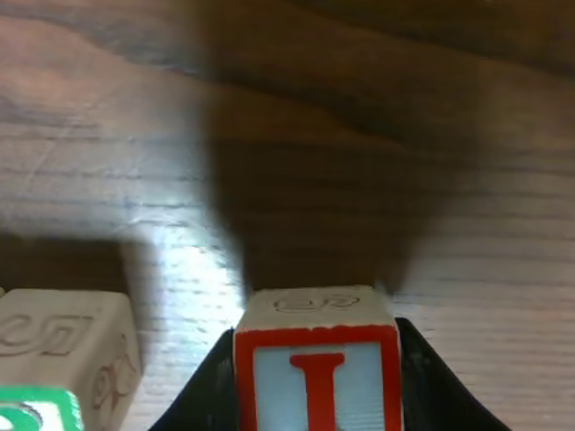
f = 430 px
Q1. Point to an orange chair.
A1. Not found

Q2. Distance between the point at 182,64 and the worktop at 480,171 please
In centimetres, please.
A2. 6.7 cm

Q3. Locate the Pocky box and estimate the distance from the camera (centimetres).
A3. No Pocky box in view

